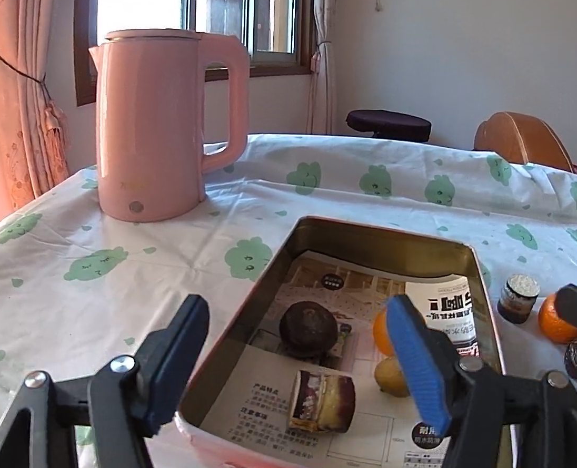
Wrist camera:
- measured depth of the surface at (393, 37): 207.6 cm
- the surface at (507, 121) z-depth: 128.5 cm
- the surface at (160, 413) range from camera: 6.7 cm
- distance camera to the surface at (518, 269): 27.4 cm
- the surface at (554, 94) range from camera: 167.2 cm
